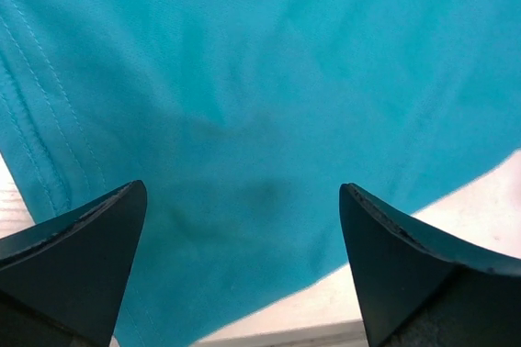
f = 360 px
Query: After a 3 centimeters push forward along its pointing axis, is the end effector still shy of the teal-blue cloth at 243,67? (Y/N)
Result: Y
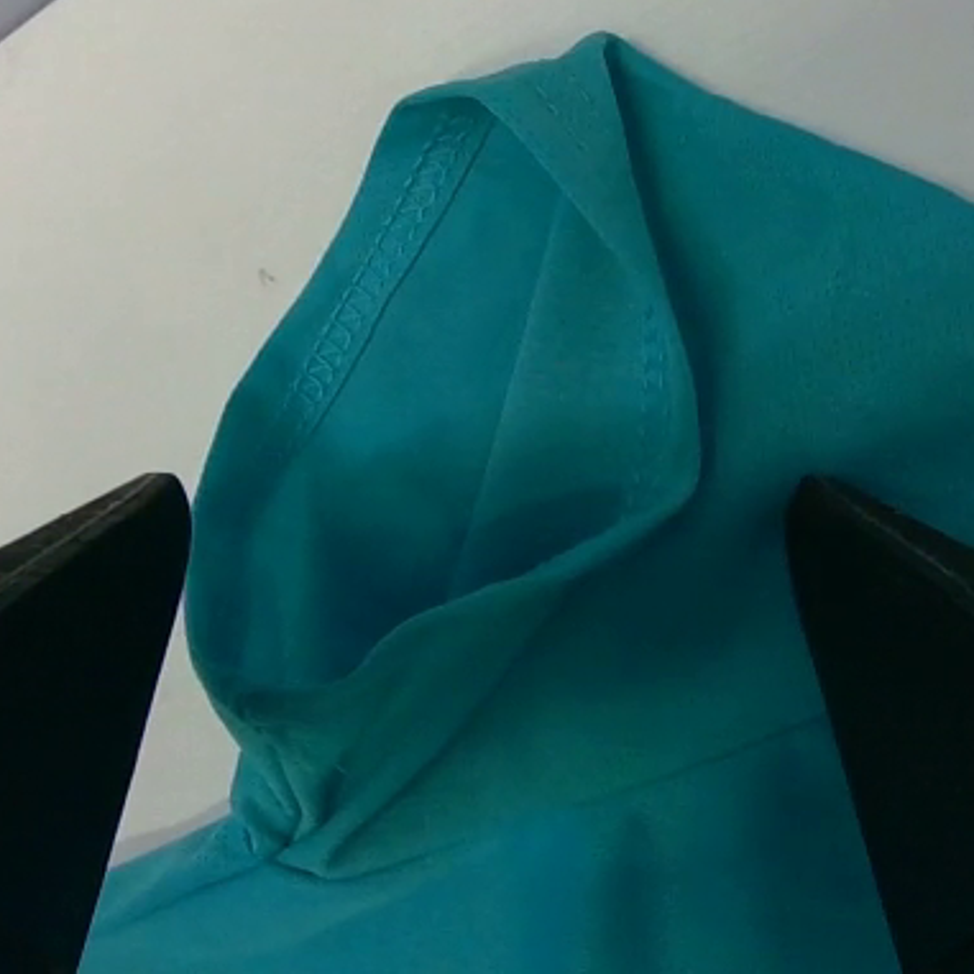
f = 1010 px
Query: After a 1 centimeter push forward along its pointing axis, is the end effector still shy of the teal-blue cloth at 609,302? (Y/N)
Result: Y
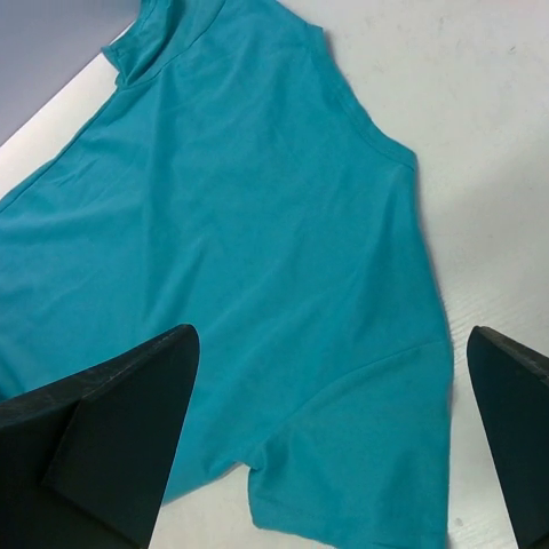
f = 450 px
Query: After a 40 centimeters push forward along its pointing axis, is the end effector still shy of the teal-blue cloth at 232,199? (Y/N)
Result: N
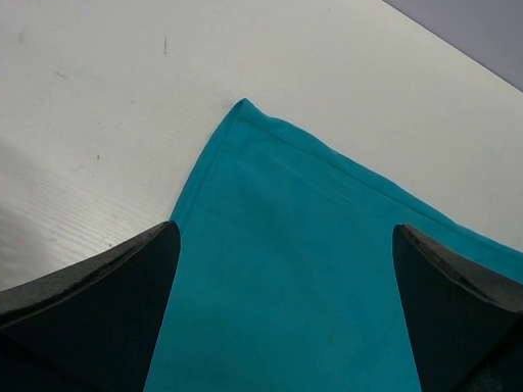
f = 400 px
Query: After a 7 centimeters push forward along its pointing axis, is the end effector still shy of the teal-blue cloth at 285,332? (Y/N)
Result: N
